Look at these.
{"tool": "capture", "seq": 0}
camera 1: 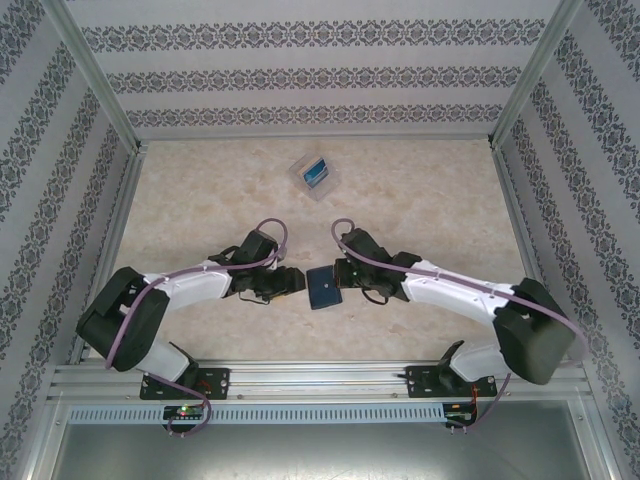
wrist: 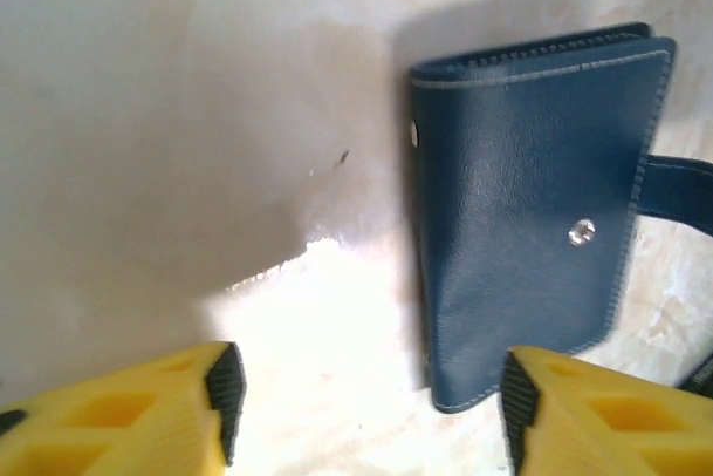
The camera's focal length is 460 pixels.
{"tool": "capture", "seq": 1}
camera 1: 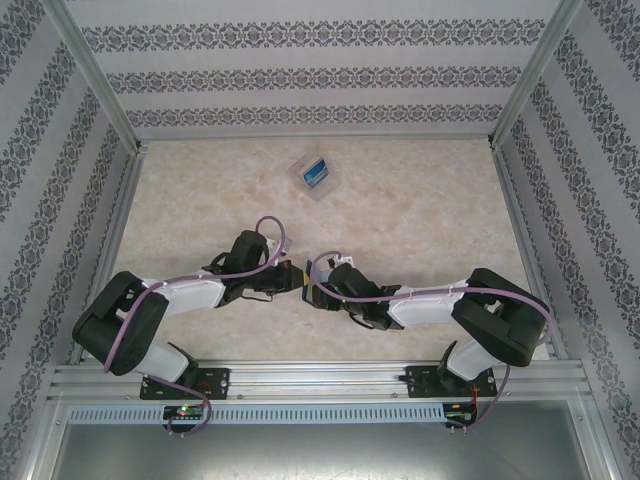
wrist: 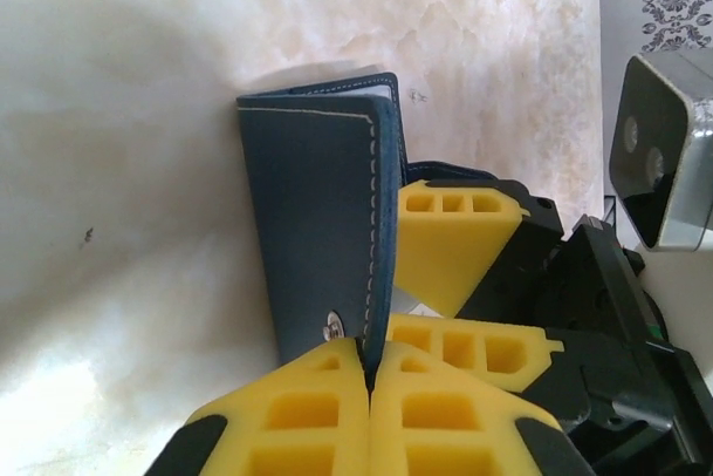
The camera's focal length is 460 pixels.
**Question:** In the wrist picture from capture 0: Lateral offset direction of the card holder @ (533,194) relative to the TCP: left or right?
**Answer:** right

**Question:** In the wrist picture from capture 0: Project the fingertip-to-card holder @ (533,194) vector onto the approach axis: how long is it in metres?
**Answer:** about 0.041 meters

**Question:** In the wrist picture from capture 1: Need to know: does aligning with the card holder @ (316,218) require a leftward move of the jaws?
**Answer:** yes

